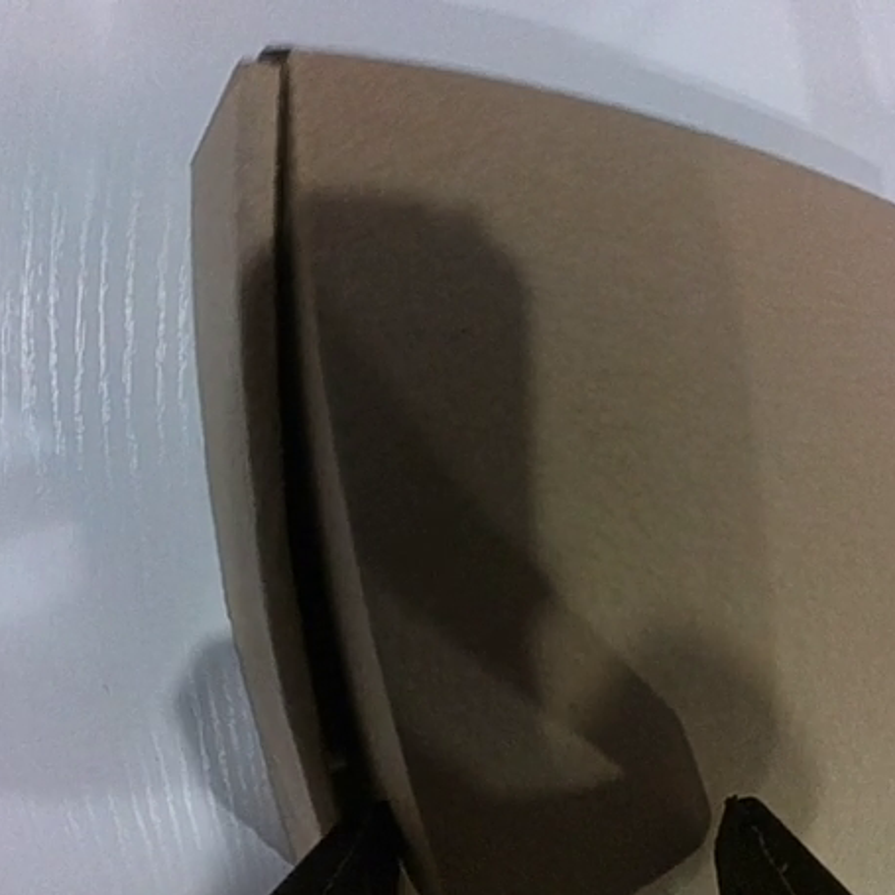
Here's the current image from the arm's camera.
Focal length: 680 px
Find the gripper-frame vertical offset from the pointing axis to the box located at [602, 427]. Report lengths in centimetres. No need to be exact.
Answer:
Up: 5 centimetres
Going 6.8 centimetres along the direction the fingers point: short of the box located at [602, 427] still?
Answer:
No
